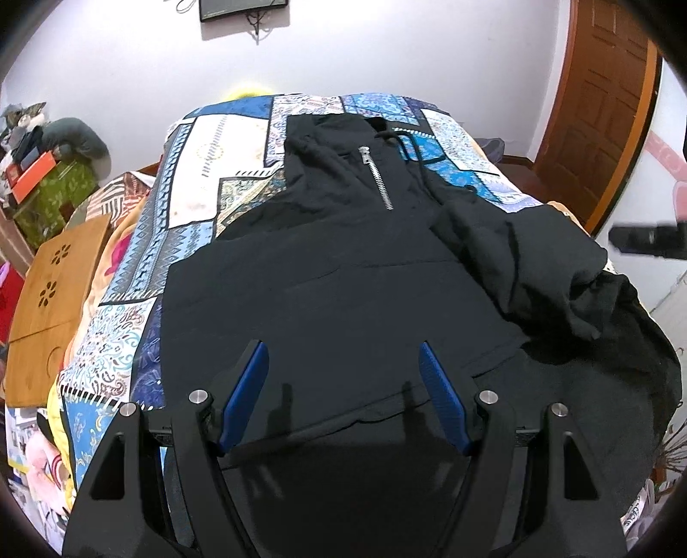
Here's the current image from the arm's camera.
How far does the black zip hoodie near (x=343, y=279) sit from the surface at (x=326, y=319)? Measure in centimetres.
4.3

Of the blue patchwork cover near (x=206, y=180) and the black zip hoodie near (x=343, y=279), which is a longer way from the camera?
blue patchwork cover

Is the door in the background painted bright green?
No, the door is brown.

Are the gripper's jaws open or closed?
The gripper is open.

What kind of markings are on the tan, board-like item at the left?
It has dark flower-like or paw-like cutout markings.

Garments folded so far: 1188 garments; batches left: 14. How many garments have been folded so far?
1188 garments

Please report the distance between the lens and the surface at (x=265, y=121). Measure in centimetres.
49.5

